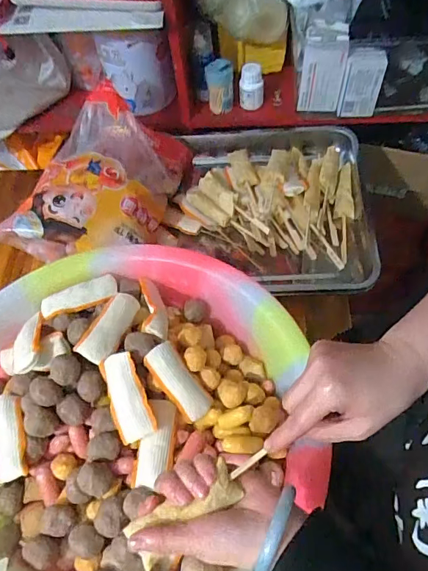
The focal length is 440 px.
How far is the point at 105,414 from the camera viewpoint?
50.8cm

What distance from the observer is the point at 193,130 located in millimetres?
852

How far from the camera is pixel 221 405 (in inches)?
20.92

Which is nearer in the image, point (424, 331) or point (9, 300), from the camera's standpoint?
point (424, 331)

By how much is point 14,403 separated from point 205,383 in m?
0.225

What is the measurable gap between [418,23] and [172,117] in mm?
431

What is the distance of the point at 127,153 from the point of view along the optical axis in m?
0.719

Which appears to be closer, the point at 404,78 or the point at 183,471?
the point at 183,471

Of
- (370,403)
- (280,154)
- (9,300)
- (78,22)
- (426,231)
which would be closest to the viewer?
(370,403)

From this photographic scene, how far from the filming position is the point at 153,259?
1.948 ft

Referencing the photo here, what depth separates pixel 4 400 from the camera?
525 millimetres

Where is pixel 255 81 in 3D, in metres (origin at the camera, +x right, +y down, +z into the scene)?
(0.070, -0.345, 0.763)

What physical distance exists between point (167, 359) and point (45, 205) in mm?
296

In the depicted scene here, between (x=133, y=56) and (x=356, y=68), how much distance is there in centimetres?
36.3

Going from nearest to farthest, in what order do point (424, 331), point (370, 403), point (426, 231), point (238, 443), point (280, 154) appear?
point (370, 403)
point (424, 331)
point (238, 443)
point (280, 154)
point (426, 231)

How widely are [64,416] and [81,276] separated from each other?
187 mm

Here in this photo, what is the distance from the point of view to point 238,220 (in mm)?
746

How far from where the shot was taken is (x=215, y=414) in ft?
1.707

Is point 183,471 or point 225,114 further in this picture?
point 225,114

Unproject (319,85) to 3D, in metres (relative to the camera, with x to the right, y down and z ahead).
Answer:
(0.178, -0.333, 0.750)

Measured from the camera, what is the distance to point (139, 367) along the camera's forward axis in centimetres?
52.3

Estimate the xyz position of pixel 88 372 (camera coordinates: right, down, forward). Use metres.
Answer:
(-0.147, 0.103, 0.521)

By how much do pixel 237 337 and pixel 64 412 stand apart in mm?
232
